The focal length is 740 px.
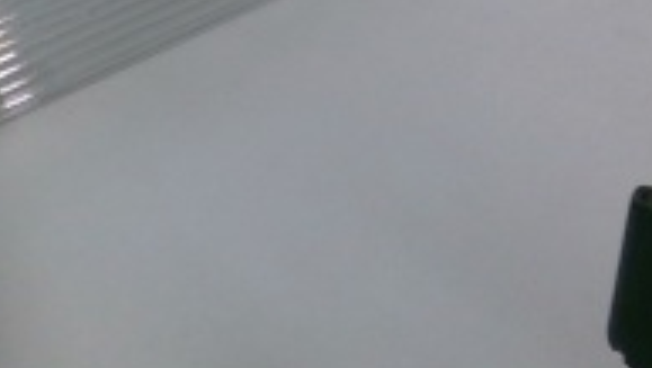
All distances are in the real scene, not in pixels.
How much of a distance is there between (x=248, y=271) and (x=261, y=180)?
3.9 cm

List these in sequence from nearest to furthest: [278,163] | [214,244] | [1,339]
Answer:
[1,339], [214,244], [278,163]

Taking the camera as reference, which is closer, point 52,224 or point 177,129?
point 52,224

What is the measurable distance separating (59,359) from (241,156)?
0.304ft

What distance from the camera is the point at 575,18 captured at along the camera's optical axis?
0.311 metres

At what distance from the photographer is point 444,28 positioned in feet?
1.009

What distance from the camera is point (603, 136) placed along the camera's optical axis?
0.257 m

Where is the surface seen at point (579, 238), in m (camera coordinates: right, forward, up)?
(0.072, 0.224, -0.015)

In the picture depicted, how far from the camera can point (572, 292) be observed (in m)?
0.209

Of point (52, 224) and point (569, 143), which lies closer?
point (52, 224)

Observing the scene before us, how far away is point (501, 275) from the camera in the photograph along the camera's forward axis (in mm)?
213

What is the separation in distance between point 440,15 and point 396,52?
0.033 metres

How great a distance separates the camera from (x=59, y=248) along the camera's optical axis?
21.8 centimetres

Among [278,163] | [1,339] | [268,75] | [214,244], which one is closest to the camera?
[1,339]

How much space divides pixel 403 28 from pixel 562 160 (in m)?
0.093

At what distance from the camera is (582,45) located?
298 mm

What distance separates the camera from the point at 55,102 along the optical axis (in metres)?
0.272

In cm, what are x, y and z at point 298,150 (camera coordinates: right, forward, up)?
(-1.0, 25.3, 1.2)

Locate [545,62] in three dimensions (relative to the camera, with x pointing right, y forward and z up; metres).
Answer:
(0.081, 0.289, 0.046)

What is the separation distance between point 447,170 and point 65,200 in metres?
0.125

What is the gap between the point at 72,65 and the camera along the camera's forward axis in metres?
0.276

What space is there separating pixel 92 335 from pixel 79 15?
12.8 cm

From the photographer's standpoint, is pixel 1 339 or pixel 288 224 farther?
pixel 288 224
